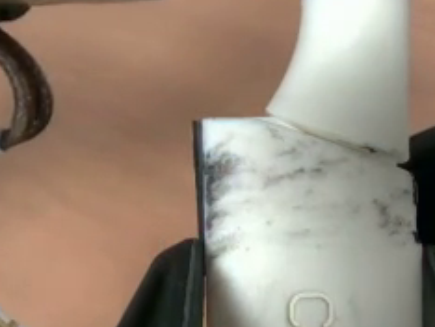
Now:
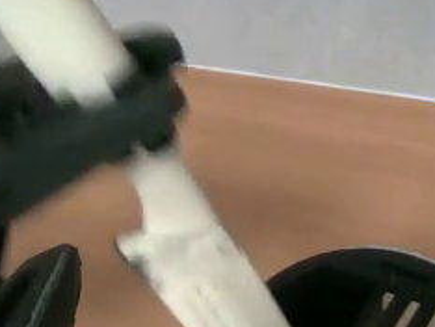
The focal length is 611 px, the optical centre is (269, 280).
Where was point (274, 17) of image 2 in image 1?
out of view
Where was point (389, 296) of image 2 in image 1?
out of view
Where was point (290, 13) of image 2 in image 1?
out of view
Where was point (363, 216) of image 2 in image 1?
out of view
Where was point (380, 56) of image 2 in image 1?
out of view
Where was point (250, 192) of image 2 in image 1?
hidden
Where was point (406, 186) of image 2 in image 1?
out of view
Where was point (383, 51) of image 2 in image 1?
out of view
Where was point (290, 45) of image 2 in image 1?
out of view
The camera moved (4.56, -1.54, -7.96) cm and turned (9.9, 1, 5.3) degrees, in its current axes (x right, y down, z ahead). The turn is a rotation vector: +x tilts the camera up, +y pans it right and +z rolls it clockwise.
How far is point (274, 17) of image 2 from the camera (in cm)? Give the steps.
Match in image 1: out of view, so can't triangulate
Depth: about 77.2 cm
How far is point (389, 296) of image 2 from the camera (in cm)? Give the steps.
Match in image 1: out of view, so can't triangulate
Depth: about 33.2 cm
